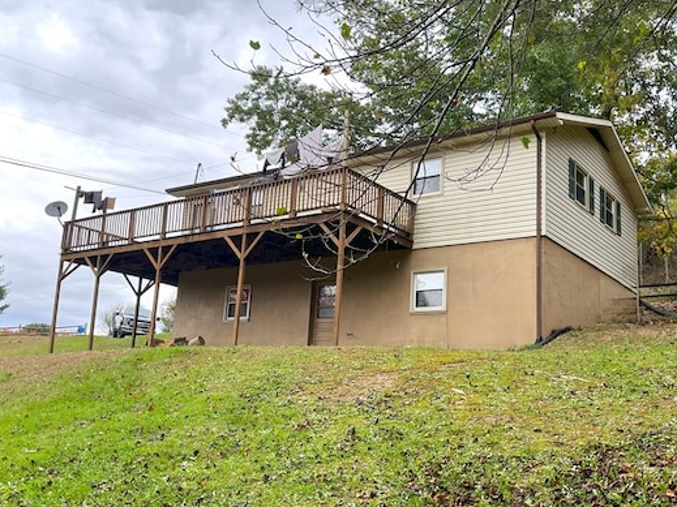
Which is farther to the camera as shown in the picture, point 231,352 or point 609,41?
point 231,352

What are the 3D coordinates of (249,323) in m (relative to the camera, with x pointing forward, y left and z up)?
(18.27, 2.41, -1.92)

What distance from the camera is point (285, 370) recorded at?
427 inches

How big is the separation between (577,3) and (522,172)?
23.0 ft

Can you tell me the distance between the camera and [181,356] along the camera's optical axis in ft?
43.5

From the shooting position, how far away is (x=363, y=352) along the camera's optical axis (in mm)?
11984

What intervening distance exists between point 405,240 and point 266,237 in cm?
337

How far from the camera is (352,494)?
5748 mm

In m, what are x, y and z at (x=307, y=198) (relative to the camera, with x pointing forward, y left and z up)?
(15.09, 0.70, 1.24)

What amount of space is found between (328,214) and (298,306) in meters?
4.04

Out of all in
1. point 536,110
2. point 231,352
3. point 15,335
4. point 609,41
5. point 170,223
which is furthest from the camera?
point 15,335

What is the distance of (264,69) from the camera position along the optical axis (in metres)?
4.48

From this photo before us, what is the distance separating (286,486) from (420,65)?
3.88 m

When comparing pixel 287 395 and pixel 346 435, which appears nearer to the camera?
pixel 346 435

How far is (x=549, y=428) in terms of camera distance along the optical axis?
6.74 metres

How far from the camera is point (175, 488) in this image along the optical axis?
21.2 feet

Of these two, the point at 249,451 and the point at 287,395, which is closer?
the point at 249,451

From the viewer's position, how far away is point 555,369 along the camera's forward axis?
9407mm

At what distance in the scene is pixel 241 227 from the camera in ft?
51.3

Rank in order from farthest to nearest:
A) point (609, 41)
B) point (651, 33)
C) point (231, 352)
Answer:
point (231, 352) → point (609, 41) → point (651, 33)

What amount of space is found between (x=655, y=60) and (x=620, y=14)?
12.5 m

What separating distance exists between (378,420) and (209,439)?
6.52 feet

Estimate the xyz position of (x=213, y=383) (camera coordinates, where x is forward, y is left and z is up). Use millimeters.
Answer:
(10537, 1961, -2049)
